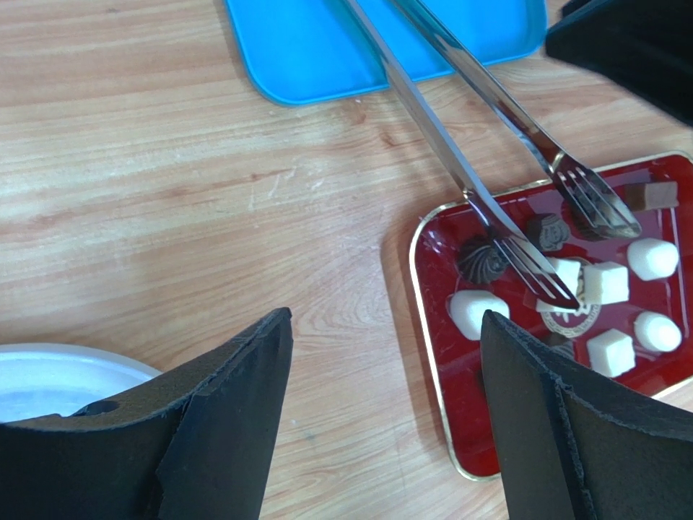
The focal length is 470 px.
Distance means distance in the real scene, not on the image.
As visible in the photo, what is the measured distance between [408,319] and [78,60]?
0.674ft

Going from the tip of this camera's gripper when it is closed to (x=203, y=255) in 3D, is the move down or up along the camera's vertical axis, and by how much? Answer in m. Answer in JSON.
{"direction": "up", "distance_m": 0.023}

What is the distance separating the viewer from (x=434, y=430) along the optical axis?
0.282m

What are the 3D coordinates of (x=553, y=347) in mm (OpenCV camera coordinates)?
(130, 55, 283)

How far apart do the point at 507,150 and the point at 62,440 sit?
28.6 centimetres

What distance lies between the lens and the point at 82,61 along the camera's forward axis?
0.218 meters

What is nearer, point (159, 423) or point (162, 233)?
point (159, 423)

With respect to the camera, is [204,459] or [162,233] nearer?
[204,459]

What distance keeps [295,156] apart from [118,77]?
8.7cm

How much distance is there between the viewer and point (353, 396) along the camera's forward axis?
0.265 metres

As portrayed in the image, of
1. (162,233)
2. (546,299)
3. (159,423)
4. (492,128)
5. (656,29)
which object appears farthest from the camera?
(492,128)

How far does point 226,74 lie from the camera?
23.6cm

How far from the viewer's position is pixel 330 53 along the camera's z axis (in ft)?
0.812

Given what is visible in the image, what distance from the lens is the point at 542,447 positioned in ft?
0.276

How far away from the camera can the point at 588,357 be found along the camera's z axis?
0.312m

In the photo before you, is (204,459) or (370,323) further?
(370,323)

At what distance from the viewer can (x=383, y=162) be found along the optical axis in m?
0.263

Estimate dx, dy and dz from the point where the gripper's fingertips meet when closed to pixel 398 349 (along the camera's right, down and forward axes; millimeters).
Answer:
(18, 32, 123)

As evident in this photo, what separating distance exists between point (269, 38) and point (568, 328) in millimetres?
255

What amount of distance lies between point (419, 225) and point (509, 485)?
0.528 feet

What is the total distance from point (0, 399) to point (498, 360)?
0.201 m

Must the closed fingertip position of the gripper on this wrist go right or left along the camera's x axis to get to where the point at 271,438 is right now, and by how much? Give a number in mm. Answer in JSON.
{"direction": "left", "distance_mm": 32}

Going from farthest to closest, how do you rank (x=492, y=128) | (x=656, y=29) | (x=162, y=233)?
(x=492, y=128) → (x=162, y=233) → (x=656, y=29)

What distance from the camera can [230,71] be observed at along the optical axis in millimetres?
236

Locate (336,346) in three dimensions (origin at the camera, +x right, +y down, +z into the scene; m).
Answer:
(-0.005, 0.048, 0.260)

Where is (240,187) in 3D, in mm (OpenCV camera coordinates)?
(-52, -36, 241)

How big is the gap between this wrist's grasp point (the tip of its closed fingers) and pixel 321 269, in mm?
111
